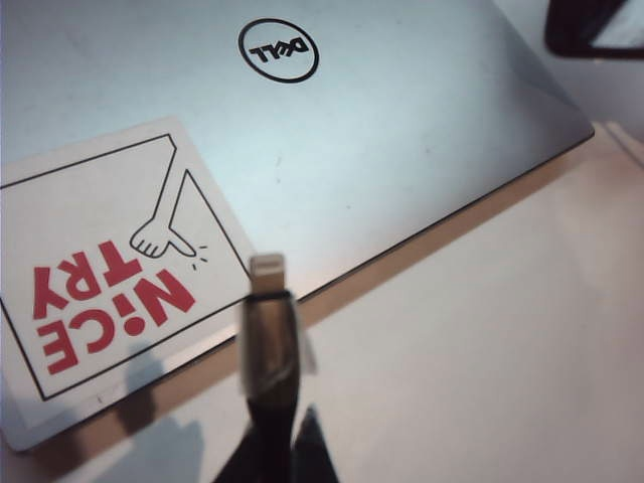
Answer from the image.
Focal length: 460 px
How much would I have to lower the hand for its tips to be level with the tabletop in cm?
About 8.9 centimetres.
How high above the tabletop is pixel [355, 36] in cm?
About 1.9 centimetres.
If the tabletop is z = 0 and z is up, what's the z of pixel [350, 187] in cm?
About 1.9 centimetres.
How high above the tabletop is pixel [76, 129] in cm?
About 2.0 centimetres.
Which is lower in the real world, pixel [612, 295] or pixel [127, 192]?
Pixel [612, 295].
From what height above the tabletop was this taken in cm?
About 18.9 centimetres.
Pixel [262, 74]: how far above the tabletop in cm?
About 2.0 centimetres.
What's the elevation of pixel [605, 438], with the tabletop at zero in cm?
About 0.0 centimetres.
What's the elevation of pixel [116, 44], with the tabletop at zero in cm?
About 2.0 centimetres.
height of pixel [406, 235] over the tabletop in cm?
About 1.9 centimetres.
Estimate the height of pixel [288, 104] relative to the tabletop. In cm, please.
About 2.0 centimetres.
